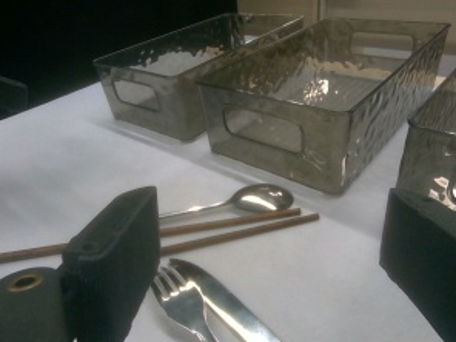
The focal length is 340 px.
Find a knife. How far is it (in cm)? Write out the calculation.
Location: (234, 313)
Edge pixels: (230, 326), (246, 308)
Apparent size = √((246 - 230)² + (326 - 308)²) = 24 px
Real size ≈ 1.4 cm
Depth = focal length × real size / apparent size = 340 × 1.4 / 24 = 19.8 cm
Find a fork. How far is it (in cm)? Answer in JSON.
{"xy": [177, 295], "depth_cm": 20.1}
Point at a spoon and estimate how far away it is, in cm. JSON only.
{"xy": [259, 197], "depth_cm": 28.6}
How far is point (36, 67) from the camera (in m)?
0.602
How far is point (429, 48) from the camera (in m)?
0.334
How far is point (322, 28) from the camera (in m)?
0.457
